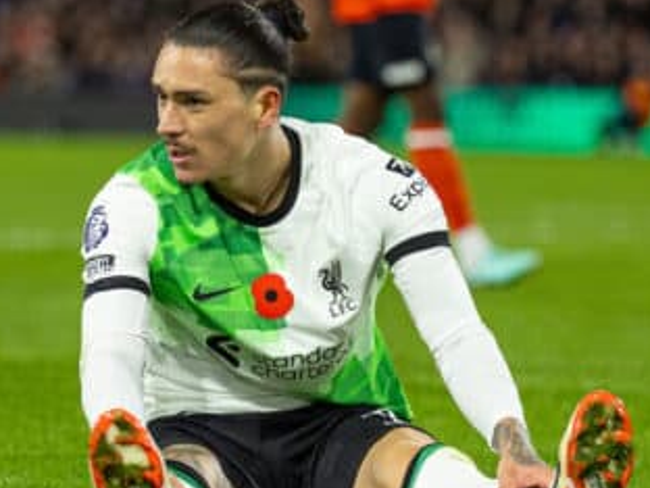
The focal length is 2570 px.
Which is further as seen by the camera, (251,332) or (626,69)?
(626,69)

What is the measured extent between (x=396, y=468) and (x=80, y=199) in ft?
55.3

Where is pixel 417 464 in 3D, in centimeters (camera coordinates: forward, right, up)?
(585, 21, -50)

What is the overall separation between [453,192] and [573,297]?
34.7 inches

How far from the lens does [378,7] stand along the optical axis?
1379 centimetres

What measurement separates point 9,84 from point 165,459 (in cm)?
3674

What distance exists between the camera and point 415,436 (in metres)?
6.04

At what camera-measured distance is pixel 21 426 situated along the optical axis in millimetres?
8375

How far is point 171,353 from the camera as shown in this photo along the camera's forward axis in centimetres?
624

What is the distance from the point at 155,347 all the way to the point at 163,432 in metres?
0.21

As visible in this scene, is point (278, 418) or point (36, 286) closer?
point (278, 418)

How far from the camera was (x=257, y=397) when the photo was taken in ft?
20.4

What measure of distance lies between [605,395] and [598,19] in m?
29.6

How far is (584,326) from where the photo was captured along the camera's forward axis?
11.6m

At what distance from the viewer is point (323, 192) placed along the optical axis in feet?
19.8

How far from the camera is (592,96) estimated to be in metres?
33.7

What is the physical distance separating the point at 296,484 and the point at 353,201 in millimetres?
710

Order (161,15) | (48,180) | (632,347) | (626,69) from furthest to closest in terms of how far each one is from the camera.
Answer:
1. (161,15)
2. (626,69)
3. (48,180)
4. (632,347)

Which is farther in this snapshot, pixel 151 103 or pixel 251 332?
pixel 151 103

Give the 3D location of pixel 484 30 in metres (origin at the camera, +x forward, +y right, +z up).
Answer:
(36.55, 2.27, 3.04)

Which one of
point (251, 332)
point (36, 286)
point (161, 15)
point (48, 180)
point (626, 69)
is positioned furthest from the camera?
point (161, 15)

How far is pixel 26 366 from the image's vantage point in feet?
33.3

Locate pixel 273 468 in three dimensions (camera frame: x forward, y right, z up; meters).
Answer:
(6.16, -0.12, -0.54)
